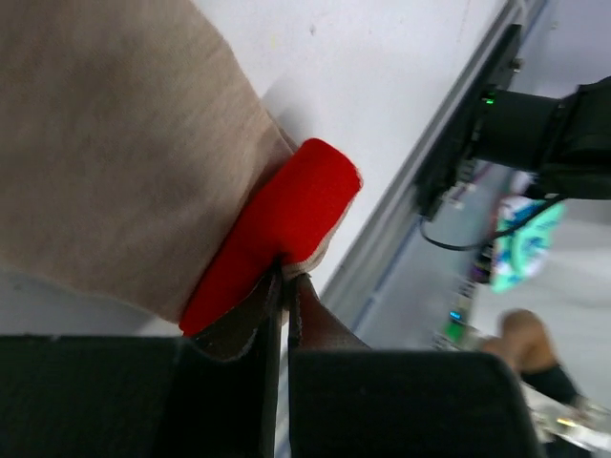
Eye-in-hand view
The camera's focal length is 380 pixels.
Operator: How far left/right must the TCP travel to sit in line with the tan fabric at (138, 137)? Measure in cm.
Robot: left: 3.7
